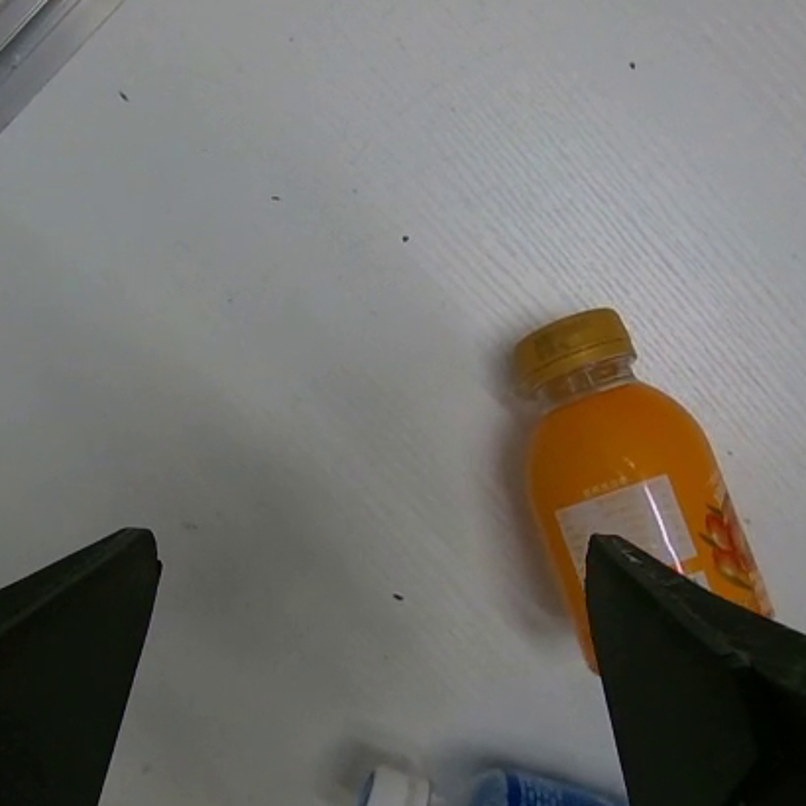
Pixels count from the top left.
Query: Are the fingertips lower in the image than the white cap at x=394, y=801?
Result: No
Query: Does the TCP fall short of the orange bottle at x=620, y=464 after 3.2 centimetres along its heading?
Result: Yes
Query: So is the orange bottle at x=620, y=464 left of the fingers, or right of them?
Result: Right
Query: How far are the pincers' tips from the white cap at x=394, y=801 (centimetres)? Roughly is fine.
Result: 17 centimetres
